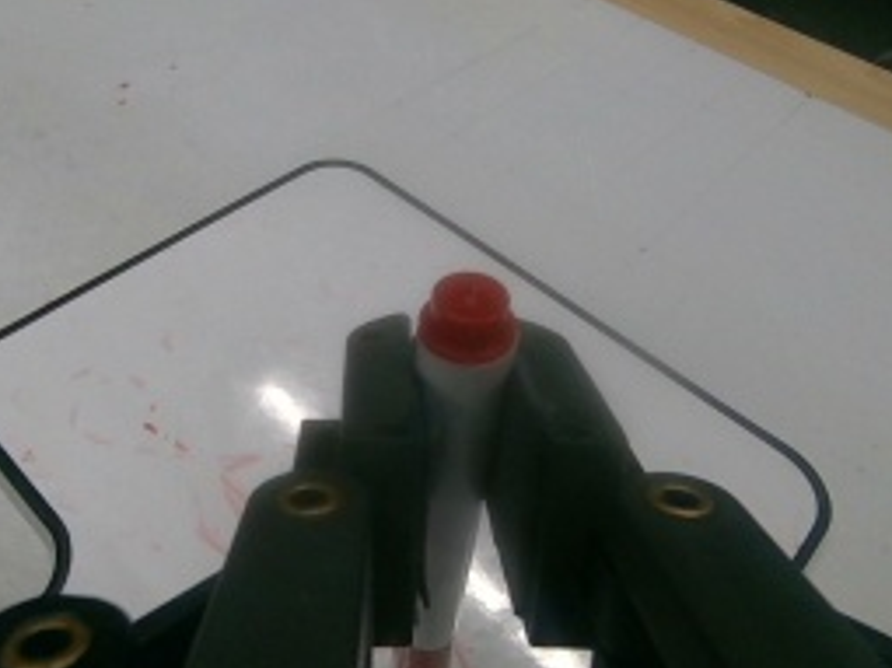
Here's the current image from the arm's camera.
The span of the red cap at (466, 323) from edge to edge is 1.1 centimeters.
